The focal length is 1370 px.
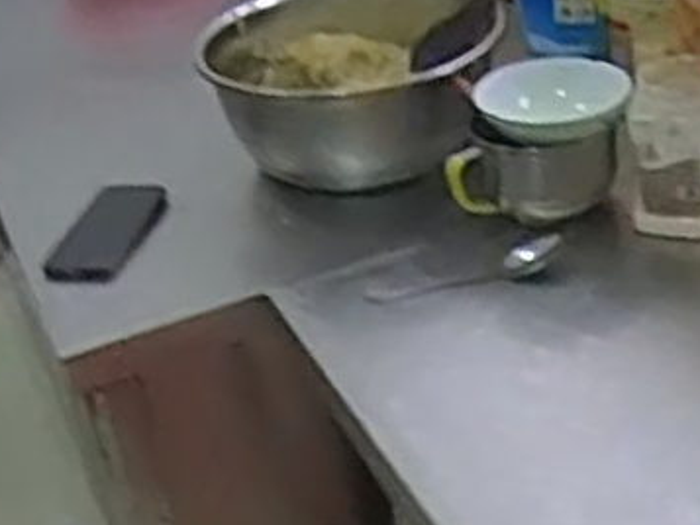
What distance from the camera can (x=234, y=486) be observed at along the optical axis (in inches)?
56.60

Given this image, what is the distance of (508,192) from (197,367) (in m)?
0.350

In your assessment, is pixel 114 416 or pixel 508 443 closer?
pixel 508 443

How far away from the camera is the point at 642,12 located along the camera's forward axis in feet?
4.738

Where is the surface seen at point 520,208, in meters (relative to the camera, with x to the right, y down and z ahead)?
(0.168, -0.053, 1.347)

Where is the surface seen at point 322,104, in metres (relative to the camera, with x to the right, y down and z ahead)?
(-0.029, -0.167, 1.453)

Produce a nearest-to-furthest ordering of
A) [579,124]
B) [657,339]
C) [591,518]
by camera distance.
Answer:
[591,518]
[657,339]
[579,124]

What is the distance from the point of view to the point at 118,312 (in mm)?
1321

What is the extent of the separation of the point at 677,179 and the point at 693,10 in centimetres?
18.4

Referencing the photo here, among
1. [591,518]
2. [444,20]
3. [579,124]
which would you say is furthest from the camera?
[444,20]

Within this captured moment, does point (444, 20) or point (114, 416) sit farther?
point (444, 20)

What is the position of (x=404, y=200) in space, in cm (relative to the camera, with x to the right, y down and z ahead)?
(6.0, -6.8, 149.8)

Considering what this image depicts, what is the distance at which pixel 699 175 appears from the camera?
124.1 cm

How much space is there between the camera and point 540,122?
4.339 ft

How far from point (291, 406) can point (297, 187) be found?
246 mm

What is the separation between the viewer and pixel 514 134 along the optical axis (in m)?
1.325

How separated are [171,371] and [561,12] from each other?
25.99 inches

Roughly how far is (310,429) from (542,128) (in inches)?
15.79

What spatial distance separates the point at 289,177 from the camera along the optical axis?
1.497m

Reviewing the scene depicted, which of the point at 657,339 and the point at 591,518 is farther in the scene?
the point at 657,339

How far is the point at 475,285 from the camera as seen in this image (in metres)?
1.290

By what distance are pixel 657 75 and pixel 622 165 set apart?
0.348ft

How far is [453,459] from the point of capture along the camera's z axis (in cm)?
100.7
